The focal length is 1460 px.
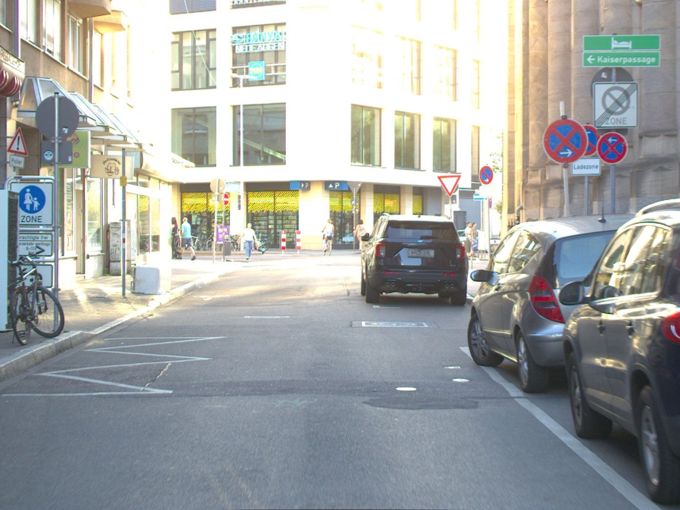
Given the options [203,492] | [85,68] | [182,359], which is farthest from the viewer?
[85,68]

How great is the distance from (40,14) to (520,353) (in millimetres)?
18480

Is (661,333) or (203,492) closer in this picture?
(661,333)

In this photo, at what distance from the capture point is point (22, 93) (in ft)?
87.2

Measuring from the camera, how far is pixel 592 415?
10591mm

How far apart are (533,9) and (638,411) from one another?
30.0 meters

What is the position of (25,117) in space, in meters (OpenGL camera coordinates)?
(-6.03, 2.61, -27.91)

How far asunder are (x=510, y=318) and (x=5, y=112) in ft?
52.1

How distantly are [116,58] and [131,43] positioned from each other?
2682 mm

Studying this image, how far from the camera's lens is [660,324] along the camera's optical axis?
7.99 meters

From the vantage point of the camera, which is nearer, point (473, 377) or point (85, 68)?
point (473, 377)

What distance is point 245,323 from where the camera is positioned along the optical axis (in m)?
22.8

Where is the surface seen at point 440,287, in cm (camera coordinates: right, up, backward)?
(194, -62, -2790)

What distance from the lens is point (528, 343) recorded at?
45.7 ft

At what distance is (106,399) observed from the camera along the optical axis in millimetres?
13053

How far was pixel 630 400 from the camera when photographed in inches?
362

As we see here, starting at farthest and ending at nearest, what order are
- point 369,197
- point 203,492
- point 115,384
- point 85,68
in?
point 369,197 → point 85,68 → point 115,384 → point 203,492

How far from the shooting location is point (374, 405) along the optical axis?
496 inches

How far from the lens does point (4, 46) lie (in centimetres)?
2498

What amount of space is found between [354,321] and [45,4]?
11925 mm

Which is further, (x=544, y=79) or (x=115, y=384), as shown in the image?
(x=544, y=79)

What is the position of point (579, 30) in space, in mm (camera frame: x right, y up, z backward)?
(5553, 5159, -33685)

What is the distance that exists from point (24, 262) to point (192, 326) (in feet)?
16.1
